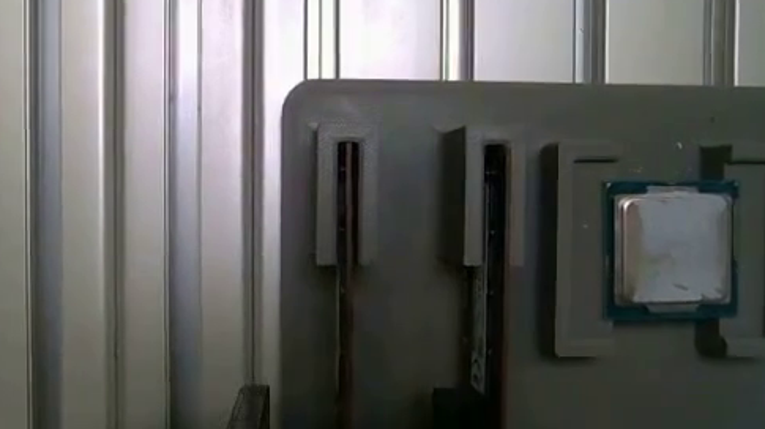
[INFO] the desk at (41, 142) to the ram at (343, 254) dist (cm): 9
[INFO] depth to the desk (cm): 18
[INFO] width of the square chip (cm): 3
[INFO] the ram camera distance (cm): 15
